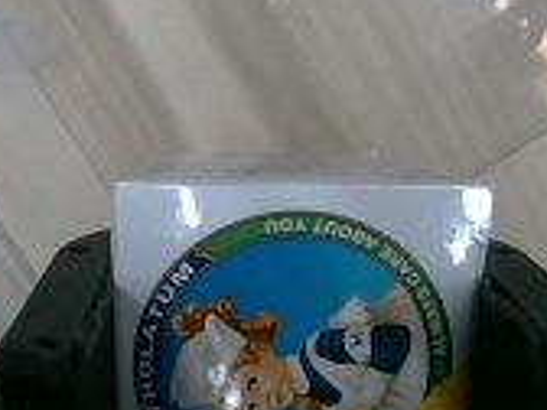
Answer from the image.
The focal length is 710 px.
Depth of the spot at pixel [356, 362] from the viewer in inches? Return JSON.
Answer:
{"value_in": 3.4}
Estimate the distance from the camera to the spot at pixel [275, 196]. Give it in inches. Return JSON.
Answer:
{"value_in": 3.3}
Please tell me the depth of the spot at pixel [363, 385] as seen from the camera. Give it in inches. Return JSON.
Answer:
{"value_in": 3.4}
